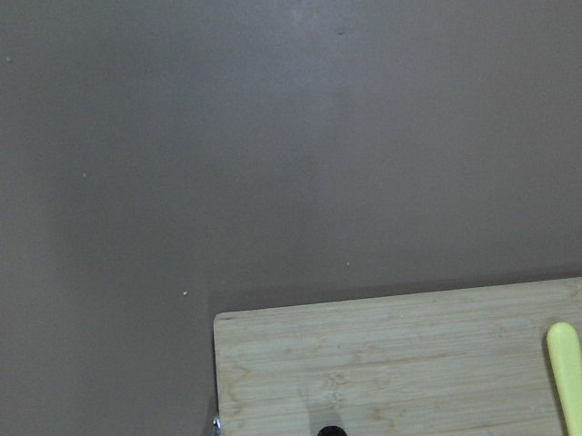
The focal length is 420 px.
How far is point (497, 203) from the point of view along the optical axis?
30.1cm

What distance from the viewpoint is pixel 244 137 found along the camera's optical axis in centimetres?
28.9

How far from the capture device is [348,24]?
0.30 m

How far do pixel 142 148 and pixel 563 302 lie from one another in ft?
0.99

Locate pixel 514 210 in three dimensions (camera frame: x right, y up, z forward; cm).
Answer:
(16.0, 0.5, 30.2)

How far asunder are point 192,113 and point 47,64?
10.1 cm

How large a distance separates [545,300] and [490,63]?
173mm

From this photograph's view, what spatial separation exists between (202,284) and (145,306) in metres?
0.04

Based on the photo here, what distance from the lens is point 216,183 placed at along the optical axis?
0.29m

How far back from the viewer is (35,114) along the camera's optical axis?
10.98 inches

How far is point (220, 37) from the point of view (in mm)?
293

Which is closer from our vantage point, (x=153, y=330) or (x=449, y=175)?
(x=153, y=330)

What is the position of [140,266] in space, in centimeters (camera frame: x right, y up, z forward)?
(-10.0, -3.3, 27.8)

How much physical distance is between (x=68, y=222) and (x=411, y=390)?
247mm

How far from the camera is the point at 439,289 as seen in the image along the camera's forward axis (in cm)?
29.3

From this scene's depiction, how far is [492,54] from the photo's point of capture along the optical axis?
309 millimetres

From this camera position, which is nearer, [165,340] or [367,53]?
[165,340]

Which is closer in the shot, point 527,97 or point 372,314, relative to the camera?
point 372,314

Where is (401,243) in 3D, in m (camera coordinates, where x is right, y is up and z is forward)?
(0.076, -0.019, 0.293)

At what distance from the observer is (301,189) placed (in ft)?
0.95

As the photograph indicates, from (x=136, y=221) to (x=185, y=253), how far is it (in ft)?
0.13
